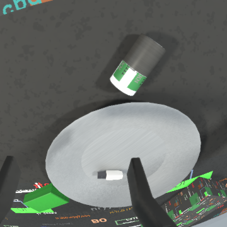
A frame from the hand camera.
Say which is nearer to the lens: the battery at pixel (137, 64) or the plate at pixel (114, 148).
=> the battery
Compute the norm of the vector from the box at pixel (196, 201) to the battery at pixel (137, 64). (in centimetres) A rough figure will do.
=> about 27 centimetres
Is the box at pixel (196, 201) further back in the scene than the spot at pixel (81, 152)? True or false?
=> true
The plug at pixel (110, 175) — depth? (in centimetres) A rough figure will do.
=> about 23 centimetres
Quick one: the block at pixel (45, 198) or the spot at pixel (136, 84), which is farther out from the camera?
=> the block at pixel (45, 198)
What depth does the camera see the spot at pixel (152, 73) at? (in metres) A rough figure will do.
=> about 0.17 metres
